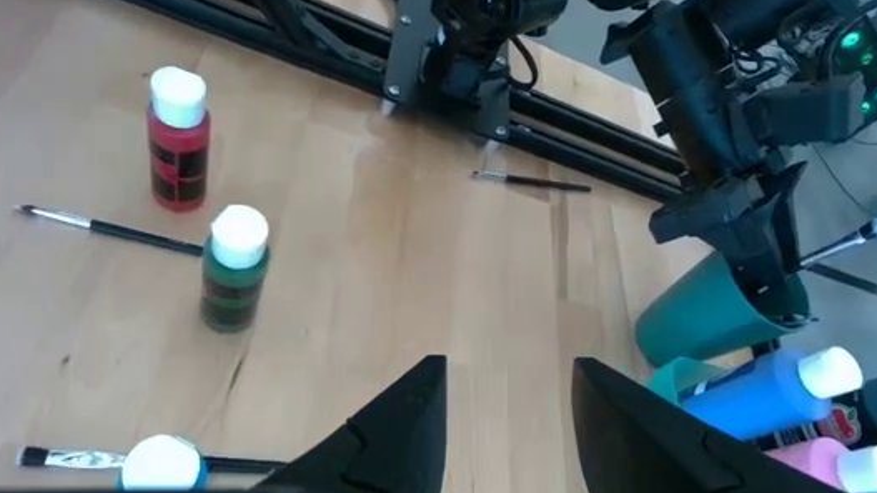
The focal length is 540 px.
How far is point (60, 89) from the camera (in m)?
0.373
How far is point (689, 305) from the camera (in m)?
0.428
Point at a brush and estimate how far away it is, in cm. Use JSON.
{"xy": [37, 457], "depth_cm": 27.1}
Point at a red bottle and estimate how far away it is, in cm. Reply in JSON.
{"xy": [177, 115], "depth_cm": 30.0}
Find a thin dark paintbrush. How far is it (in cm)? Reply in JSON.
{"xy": [95, 225], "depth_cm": 33.6}
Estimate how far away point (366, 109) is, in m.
0.487
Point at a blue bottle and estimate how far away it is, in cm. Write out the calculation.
Position in the image: (772, 393)
Edge pixels: (761, 358), (784, 427)
Span in pixels = √((784 - 761)² + (427 - 358)²) = 73 px
Physical span ≈ 4.5 cm
Distance = focal length × physical span / span in pixels = 540 × 4.5 / 73 = 33.3 cm
